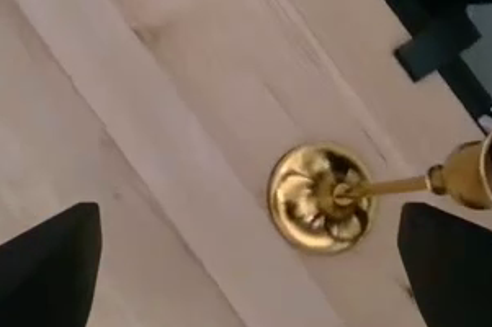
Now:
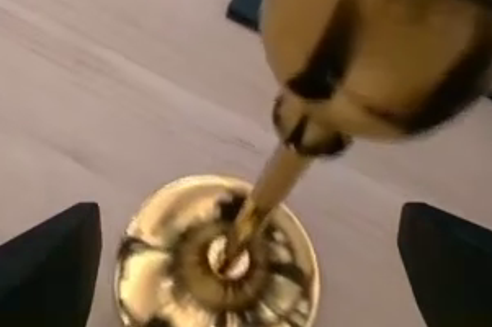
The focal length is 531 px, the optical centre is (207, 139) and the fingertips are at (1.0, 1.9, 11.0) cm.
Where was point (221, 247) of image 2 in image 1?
[342, 189]
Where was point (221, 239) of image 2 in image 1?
[343, 185]
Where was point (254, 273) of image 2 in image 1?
[347, 208]
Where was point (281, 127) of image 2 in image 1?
[431, 179]
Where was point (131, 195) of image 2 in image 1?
[300, 134]
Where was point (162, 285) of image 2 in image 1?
[304, 190]
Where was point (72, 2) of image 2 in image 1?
[308, 1]
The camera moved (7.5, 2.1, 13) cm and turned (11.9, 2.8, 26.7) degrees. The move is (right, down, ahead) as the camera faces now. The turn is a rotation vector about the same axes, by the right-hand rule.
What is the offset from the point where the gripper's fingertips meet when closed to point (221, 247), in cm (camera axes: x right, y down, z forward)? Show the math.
In image 1: (342, 189)
Lens distortion: small
Without the rotation = (342, 189) rotated by (-11.9, -2.8, -26.7) degrees = (353, 236)
Parallax in x = 353 - 221 = 132 px
Pixels from centre = 353 - 207 = 146 px
Depth = (focal length × move right - pixels from centre × move ahead) / parallax = (531 × 7.5 - 146 × 13) / 132 = (3982.5 - 1898) / 132 = 2084.5 / 132 = 15.8 cm
Right of the camera = (x - centre x) × depth / focal length = (221 - 207) × 15.8 / 531 = 0.4 cm
Down from the camera = (y - centre y) × depth / focal length = (247 - 139) × 15.8 / 531 = 3.2 cm
From the fingertips = (right, down, depth) - fingertips = (0.4, 3.2, 15.8) - (1.0, 1.9, 11.0) = (-0.6, 1.3, 4.8) cm
Would closing now pinch that exact spot? no
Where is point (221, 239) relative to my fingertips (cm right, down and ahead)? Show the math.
In image 1: (343, 185)
Lens distortion: small
Without the rotation = (343, 185) rotated by (-11.9, -2.8, -26.7) degrees = (352, 232)
Parallax in x = 352 - 221 = 131 px
Pixels from centre = 352 - 207 = 145 px
Depth = (focal length × move right - pixels from centre × move ahead) / parallax = (531 × 7.5 - 145 × 13) / 131 = (3982.5 - 1885) / 131 = 2097.5 / 131 = 16.0 cm
Right of the camera = (x - centre x) × depth / focal length = (221 - 207) × 16.0 / 531 = 0.4 cm
Down from the camera = (y - centre y) × depth / focal length = (239 - 139) × 16.0 / 531 = 3.0 cm
From the fingertips = (right, down, depth) - fingertips = (0.4, 3.0, 16.0) - (1.0, 1.9, 11.0) = (-0.6, 1.1, 5.0) cm
Would closing now pinch that exact spot? no
